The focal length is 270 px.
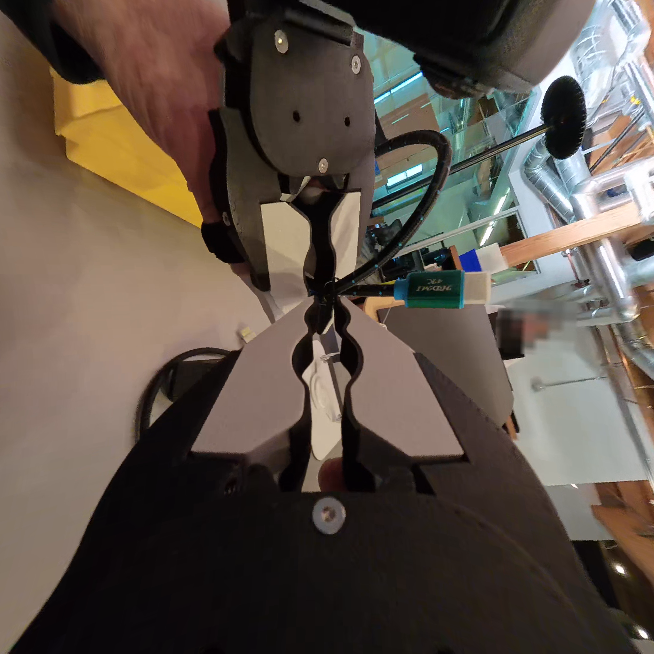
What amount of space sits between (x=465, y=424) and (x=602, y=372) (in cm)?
532.0

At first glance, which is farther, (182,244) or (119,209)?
(182,244)

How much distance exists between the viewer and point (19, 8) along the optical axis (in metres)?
0.11

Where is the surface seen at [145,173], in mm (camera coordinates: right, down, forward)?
(-183, -154, 276)

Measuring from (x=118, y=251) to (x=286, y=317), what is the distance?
25.7 centimetres

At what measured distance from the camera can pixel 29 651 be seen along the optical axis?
3.8 cm

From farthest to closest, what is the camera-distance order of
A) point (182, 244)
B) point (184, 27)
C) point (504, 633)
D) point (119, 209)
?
point (182, 244) > point (119, 209) > point (184, 27) > point (504, 633)

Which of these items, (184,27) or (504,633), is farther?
(184,27)

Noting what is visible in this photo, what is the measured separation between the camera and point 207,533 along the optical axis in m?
0.05

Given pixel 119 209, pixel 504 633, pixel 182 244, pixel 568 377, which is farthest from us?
pixel 568 377

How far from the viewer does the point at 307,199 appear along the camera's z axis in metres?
0.16

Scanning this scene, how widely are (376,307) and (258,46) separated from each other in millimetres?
438

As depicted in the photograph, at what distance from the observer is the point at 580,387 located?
12.680 ft

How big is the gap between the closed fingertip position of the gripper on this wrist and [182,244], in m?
0.29

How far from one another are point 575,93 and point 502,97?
340.9 cm

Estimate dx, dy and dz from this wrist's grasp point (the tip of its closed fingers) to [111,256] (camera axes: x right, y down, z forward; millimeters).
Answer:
(-207, -53, 111)

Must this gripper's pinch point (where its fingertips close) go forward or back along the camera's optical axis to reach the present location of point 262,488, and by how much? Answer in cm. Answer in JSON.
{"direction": "back", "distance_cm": 9.6}

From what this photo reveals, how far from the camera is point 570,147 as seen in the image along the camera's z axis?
60.40 inches

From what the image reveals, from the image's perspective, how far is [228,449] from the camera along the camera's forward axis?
0.06 meters

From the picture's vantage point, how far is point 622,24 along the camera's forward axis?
6.926ft

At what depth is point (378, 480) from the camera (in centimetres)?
7.4

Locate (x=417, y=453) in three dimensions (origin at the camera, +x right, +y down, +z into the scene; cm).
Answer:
(2.1, 3.0, 6.4)

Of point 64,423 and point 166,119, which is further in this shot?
point 64,423

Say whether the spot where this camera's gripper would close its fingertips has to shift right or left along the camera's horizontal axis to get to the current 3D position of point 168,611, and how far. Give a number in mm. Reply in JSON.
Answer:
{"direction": "left", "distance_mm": 23}

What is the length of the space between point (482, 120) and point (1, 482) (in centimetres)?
525.1

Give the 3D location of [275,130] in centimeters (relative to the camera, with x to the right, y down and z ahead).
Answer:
(-2.0, -7.6, 10.6)

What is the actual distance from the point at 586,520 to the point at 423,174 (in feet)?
21.23
